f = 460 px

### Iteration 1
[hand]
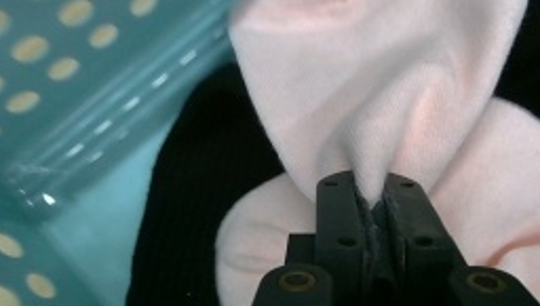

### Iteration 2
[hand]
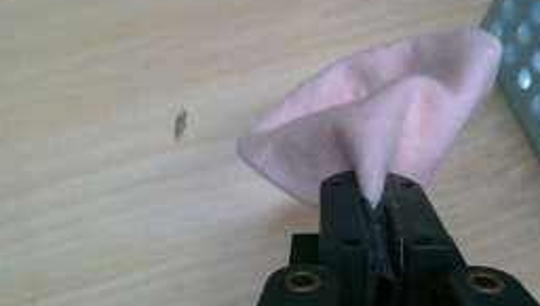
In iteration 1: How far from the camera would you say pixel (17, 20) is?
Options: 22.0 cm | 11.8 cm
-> 11.8 cm
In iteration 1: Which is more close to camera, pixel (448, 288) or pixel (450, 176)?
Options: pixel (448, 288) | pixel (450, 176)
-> pixel (448, 288)
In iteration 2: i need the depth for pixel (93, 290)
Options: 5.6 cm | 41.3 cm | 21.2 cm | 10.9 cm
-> 21.2 cm
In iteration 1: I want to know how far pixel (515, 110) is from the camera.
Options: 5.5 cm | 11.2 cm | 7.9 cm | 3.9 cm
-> 11.2 cm
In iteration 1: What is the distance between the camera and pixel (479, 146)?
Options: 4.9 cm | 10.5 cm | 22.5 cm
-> 10.5 cm
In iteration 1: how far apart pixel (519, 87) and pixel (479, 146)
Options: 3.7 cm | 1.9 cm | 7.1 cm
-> 3.7 cm
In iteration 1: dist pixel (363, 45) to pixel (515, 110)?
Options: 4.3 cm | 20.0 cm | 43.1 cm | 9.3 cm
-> 4.3 cm
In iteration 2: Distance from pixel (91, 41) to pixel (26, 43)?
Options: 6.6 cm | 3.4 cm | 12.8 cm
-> 3.4 cm
